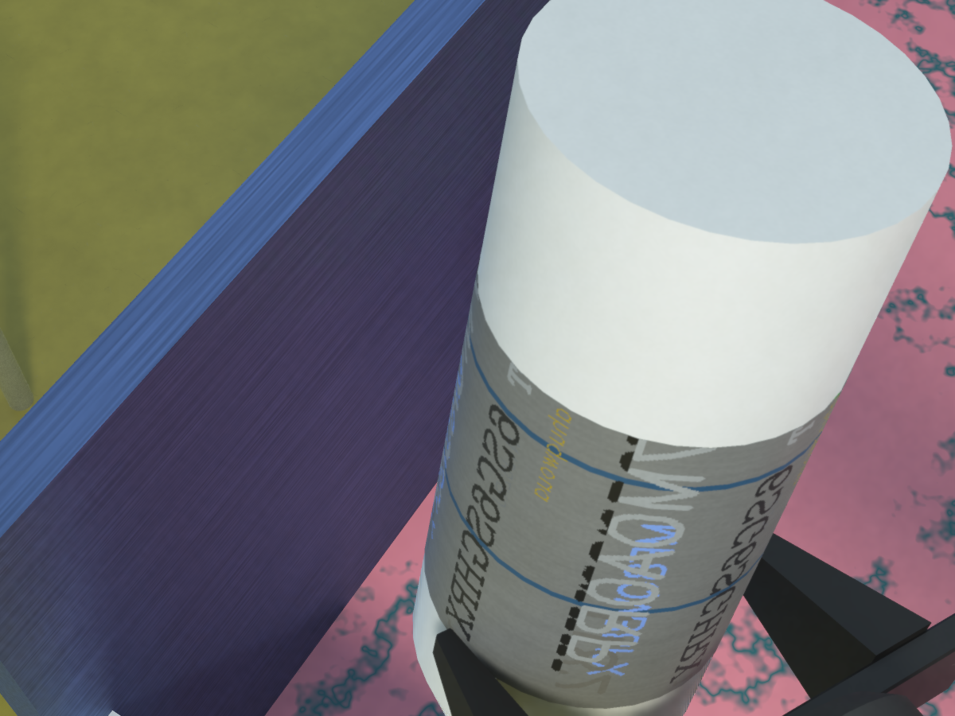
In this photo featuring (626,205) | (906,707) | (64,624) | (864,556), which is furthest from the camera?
(864,556)

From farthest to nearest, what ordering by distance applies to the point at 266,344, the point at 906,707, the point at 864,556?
the point at 864,556
the point at 266,344
the point at 906,707

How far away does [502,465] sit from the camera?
229 millimetres

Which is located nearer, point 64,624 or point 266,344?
point 64,624

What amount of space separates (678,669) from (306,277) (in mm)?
241

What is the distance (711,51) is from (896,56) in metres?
0.03

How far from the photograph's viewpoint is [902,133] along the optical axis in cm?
19.8

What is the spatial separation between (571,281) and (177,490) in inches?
11.34

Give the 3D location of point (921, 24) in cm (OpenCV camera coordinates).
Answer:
(26.1, -19.6, 86.1)

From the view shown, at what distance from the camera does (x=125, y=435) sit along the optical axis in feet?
1.36

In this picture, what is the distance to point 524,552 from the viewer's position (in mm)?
237

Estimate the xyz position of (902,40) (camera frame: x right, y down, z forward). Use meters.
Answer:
(0.247, -0.185, 0.854)

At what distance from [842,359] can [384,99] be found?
284 millimetres

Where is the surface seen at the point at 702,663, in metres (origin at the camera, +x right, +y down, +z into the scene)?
(0.041, 0.056, 0.269)

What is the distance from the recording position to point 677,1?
21.2 centimetres

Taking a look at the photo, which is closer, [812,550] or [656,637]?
[656,637]

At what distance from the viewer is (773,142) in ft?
0.63

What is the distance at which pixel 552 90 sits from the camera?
7.64 inches

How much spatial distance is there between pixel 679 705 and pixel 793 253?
12.6cm

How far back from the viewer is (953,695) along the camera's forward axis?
63.4 centimetres

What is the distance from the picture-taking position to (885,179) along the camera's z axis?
19.1 cm

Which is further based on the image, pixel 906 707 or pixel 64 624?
pixel 64 624

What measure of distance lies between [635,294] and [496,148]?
0.38m
